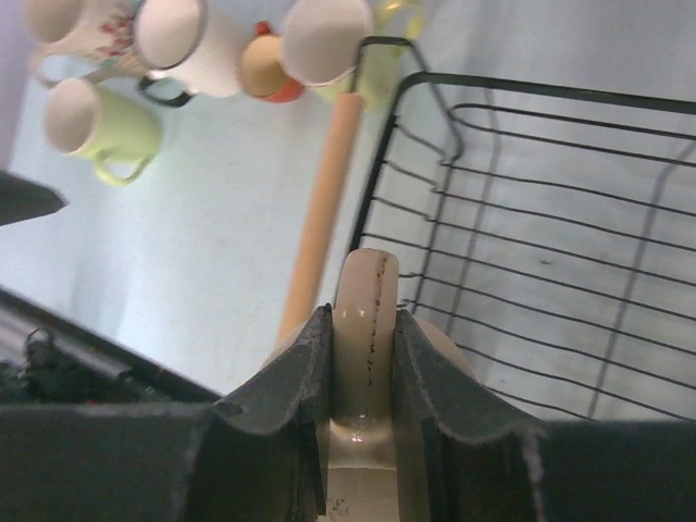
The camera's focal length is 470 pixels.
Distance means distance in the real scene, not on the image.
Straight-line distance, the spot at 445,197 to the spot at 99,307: 47 centimeters.
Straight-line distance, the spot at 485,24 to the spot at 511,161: 13 centimeters.
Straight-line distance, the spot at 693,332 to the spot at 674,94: 20 centimeters.
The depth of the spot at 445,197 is 45 centimeters.
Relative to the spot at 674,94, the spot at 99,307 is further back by 25 centimeters.
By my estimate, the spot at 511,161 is 43 centimeters from the camera.
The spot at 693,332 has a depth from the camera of 37 centimeters.
